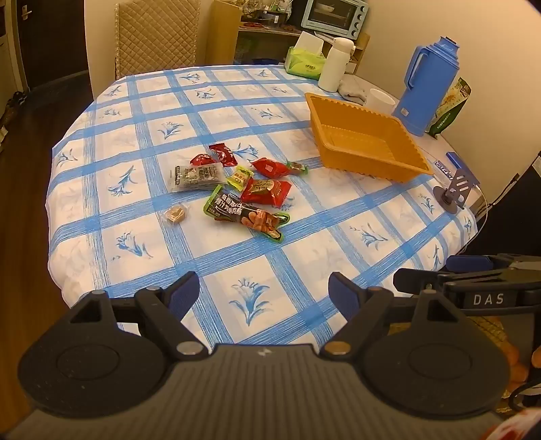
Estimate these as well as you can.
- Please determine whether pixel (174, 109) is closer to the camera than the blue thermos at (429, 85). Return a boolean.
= true
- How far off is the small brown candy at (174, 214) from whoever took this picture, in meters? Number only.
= 0.331
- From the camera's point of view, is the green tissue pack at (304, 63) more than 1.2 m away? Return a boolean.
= false
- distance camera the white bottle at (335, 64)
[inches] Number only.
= 25.8
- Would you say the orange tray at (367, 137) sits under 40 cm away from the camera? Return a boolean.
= false
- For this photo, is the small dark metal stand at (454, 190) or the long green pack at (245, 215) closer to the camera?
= long green pack
